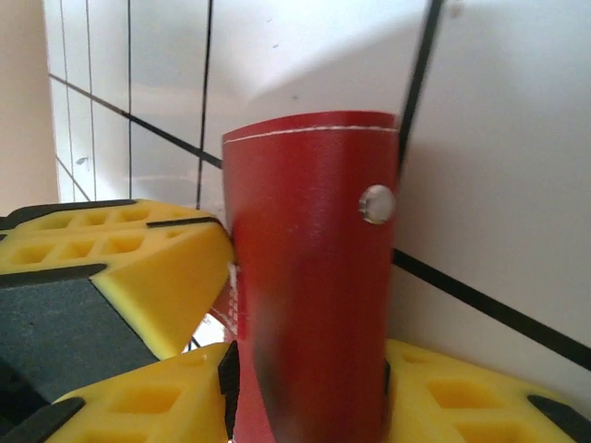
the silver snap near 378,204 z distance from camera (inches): 3
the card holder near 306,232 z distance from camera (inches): 3
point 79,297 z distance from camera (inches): 3
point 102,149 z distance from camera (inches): 12
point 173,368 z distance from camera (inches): 3
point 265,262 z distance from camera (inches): 3
